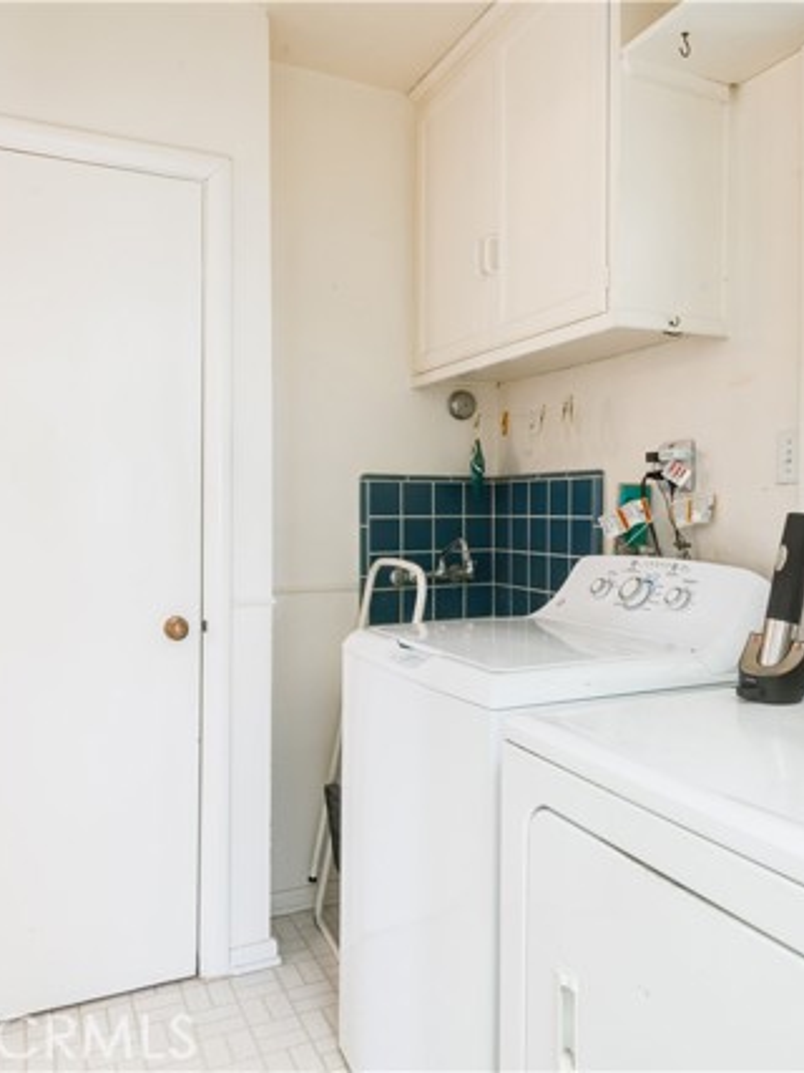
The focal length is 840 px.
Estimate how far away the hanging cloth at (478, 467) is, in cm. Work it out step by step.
Edge pixels: (478, 437), (479, 490)
Actual span ≈ 18.1 cm
Span in pixels = √((479 - 478)² + (490 - 437)²) = 53 px
Depth = focal length × actual span / span in pixels = 840 × 18.1 / 53 = 286.9 cm
